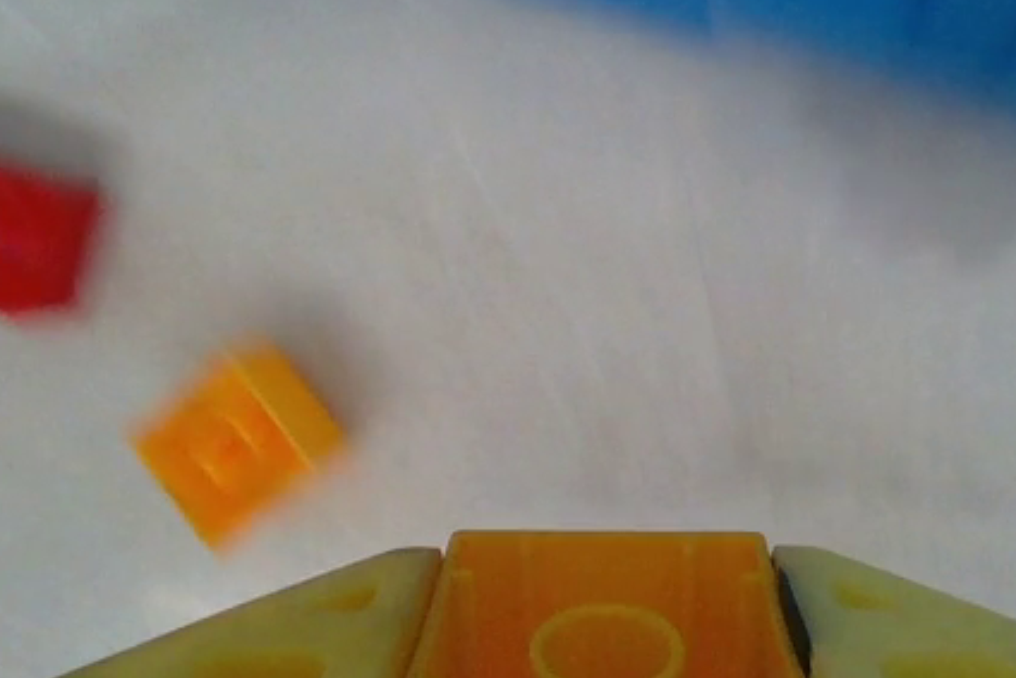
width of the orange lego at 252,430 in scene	36 millimeters
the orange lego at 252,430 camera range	199 millimeters
